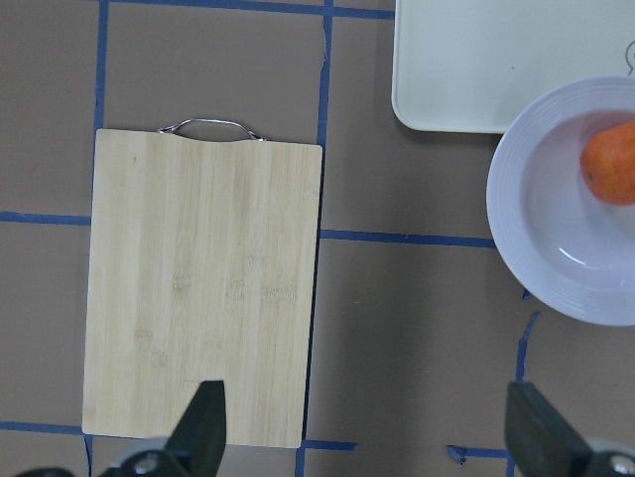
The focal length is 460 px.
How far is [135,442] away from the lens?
496mm

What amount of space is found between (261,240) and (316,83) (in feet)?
0.594

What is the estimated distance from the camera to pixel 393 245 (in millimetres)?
510

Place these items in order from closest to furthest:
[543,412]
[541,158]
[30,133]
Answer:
[543,412] → [541,158] → [30,133]

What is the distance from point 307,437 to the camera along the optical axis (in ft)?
1.716

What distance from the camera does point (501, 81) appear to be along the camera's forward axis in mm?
499

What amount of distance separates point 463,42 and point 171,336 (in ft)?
1.489

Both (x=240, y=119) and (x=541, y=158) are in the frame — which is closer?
(x=541, y=158)

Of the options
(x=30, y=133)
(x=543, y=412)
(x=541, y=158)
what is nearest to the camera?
(x=543, y=412)

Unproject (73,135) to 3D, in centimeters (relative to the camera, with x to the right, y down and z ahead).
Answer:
(-27.1, -11.2, 50.1)

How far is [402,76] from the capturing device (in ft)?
1.629

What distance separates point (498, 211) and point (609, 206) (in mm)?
131

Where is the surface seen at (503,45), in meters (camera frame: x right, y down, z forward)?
(0.197, -0.208, 0.496)

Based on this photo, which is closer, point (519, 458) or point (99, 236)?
point (519, 458)

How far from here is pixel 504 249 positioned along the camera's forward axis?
1.481 ft

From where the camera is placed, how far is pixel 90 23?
49.4 centimetres

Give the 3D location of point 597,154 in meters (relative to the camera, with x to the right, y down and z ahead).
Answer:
(0.264, -0.080, 0.439)

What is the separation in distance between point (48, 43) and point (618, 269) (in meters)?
0.658

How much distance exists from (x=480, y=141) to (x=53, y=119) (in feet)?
1.538

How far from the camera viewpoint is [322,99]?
1.641ft

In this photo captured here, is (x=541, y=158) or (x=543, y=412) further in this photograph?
(x=541, y=158)

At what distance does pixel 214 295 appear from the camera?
50.8 centimetres

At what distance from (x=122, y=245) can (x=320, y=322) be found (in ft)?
0.768
